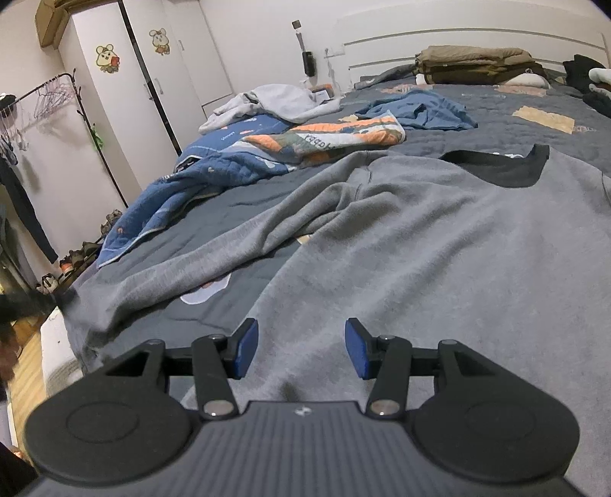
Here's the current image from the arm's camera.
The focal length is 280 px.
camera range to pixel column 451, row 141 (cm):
47.2
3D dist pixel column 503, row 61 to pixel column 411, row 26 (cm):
60.0
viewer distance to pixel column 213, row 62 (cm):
190.5
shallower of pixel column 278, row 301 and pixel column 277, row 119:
pixel column 278, row 301
